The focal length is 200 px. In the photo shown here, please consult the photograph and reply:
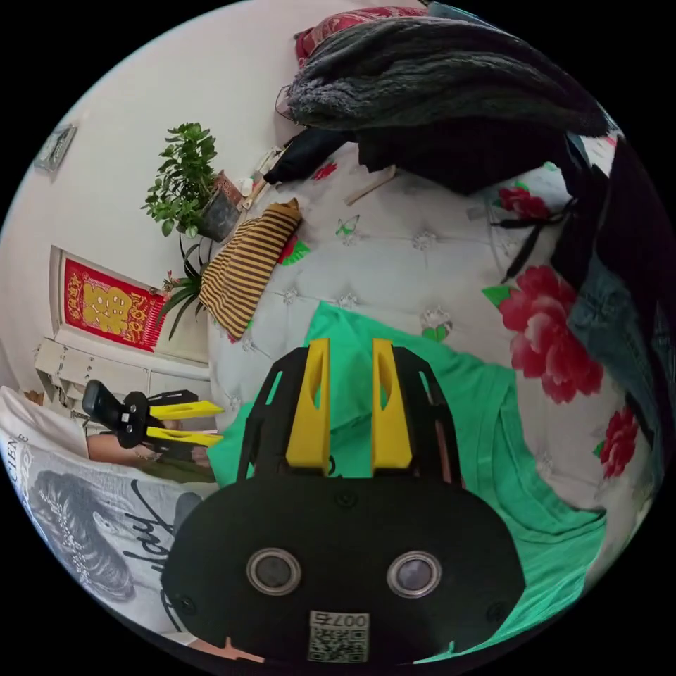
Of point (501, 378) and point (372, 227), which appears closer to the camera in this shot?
point (501, 378)

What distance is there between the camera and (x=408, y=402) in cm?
7.8

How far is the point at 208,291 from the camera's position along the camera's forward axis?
0.450 m

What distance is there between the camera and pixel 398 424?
70 millimetres

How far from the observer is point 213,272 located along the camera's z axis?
464 mm

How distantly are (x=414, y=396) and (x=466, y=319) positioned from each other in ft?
0.426

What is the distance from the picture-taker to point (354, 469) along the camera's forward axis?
178 mm

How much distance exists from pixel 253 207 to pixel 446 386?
746 millimetres

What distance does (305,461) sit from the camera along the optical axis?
0.197 ft

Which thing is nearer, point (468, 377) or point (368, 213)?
point (468, 377)

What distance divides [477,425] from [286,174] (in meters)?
0.697

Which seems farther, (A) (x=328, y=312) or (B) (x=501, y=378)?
(A) (x=328, y=312)

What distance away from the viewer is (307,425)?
2.81 inches

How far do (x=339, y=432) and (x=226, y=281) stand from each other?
0.359 metres

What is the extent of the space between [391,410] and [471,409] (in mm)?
110

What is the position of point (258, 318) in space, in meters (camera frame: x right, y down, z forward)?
(-0.144, -0.052, 0.338)

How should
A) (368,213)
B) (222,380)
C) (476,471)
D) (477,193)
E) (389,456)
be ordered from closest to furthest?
(389,456), (476,471), (477,193), (368,213), (222,380)

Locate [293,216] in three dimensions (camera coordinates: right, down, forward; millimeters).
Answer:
(-85, -242, 317)

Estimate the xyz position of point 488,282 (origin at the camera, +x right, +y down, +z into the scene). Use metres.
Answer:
(0.147, -0.064, 0.157)

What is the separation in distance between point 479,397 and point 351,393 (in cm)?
11.6

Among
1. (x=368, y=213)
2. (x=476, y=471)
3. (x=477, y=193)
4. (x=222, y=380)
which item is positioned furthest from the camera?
(x=222, y=380)

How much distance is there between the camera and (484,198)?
0.169 metres

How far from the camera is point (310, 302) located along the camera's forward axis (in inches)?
10.82
